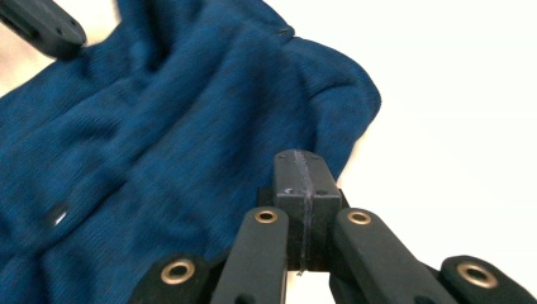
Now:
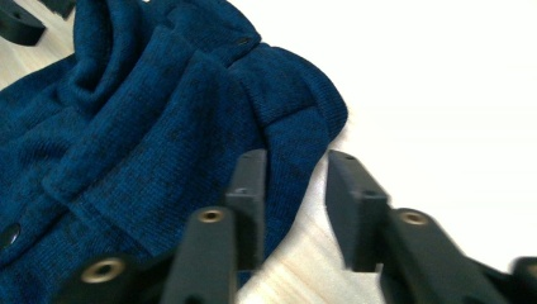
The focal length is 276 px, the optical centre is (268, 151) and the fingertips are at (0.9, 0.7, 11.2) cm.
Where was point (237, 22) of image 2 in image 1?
[271, 17]
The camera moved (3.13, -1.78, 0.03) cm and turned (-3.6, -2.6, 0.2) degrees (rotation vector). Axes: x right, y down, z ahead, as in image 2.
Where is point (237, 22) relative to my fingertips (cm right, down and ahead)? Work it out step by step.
Same point in image 1: (271, 17)
Lens distortion: small
Corrected for the turn = (271, 17) rotated by (3.6, 2.6, -0.2) degrees = (283, -5)
Disparity in x = 283 - 237 = 46 px
Pixels from centre = 283 - 268 = 15 px
Depth = (focal length * move right - pixels from centre * move ahead) / disparity = (276 * 3.13 - 15 * 0.03) / 46 = (863.88 - 0.45) / 46 = 863.43 / 46 = 18.8 cm
Right of the camera = (x - centre x) * depth / focal length = (237 - 268) * 18.8 / 276 = -2.1 cm
Down from the camera = (y - centre y) * depth / focal length = (22 - 151) * 18.8 / 276 = -8.8 cm
From the fingertips = (right, down, depth) - fingertips = (-2.1, -8.8, 18.8) - (0.9, 0.7, 11.2) = (-3.0, -9.5, 7.6) cm
Between the fingers? no
